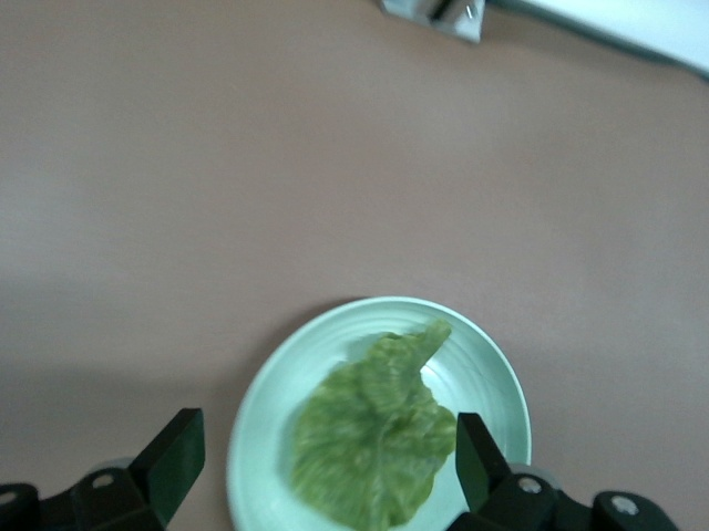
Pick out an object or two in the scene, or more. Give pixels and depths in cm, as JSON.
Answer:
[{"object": "lettuce", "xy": [371, 435], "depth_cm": 26.6}, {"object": "mint green plate", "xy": [486, 370], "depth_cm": 28.8}]

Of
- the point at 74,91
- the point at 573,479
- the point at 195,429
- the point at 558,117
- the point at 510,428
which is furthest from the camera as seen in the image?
the point at 558,117

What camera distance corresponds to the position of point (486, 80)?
331mm

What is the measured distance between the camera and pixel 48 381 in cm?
22.8

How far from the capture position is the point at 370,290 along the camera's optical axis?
11.28 inches

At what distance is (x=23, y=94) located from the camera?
238mm

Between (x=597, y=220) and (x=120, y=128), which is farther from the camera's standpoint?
(x=597, y=220)

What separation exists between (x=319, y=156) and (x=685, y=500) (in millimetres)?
397

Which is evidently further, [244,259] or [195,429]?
[244,259]

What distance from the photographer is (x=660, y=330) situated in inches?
14.05

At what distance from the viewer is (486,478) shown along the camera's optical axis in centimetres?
11.4

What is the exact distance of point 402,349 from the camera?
10.70 inches

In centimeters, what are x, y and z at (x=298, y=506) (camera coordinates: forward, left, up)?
(25.5, 3.6, -14.1)

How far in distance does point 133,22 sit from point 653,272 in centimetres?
42.8

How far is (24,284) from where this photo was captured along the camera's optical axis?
0.229 m

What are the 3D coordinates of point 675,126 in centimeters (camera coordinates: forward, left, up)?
(38.5, -28.7, 13.0)

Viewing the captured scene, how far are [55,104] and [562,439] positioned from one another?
0.400 meters

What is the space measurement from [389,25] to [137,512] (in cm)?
32.6
